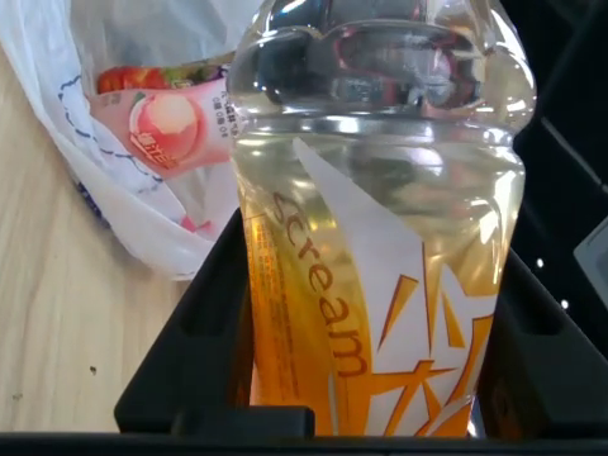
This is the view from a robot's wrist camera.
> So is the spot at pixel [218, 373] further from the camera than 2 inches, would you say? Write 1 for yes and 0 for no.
1
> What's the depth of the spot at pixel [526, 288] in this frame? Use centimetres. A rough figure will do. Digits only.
9
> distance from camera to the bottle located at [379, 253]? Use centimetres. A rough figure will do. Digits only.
8
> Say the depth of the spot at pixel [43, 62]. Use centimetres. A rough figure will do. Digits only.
25
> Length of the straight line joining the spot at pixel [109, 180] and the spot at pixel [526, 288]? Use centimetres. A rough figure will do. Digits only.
25
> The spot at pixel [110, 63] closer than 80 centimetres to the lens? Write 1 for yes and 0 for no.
1
